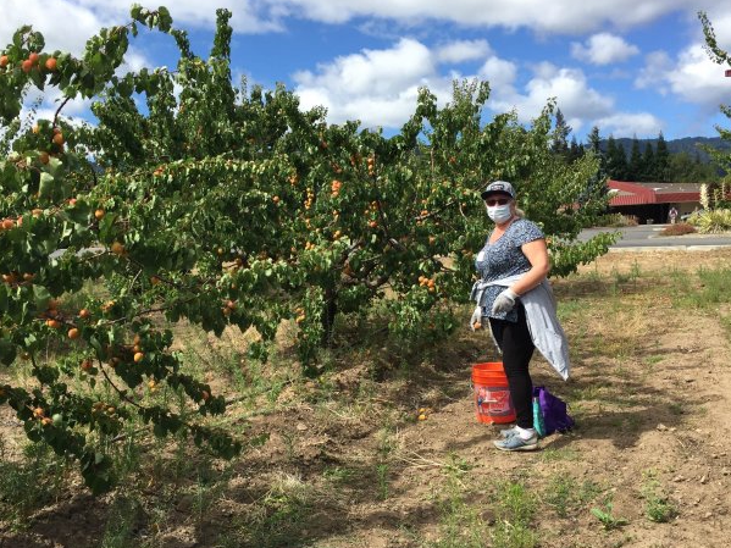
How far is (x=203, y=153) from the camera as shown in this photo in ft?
20.6

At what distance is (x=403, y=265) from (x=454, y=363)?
1237 millimetres

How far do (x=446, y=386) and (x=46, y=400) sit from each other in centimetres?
339

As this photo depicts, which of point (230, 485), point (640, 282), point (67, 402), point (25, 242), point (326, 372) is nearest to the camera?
point (25, 242)

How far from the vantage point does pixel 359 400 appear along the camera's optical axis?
17.8 ft

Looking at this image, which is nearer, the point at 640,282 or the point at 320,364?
the point at 320,364

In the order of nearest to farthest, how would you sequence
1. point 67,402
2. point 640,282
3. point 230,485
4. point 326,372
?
point 67,402, point 230,485, point 326,372, point 640,282

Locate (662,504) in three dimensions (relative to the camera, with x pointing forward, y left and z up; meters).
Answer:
(3.59, -1.43, -1.12)

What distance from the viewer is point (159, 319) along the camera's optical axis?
9.07 m

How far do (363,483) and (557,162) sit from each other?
11.6 metres

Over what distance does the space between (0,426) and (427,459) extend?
2826mm

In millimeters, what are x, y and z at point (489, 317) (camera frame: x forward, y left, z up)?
(4447, -749, -265)

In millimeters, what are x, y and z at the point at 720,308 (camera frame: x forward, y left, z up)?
(8617, -4095, -396)

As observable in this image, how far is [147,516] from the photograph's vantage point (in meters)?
3.63

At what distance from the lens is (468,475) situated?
4.16 metres

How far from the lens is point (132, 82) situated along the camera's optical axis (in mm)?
2828

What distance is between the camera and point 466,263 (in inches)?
224

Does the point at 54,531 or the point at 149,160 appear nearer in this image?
the point at 54,531

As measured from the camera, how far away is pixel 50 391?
331cm

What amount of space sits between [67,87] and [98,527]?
2.16 metres

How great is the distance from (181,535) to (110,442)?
695 millimetres

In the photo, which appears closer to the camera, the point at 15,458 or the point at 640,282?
the point at 15,458

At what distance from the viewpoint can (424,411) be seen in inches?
206
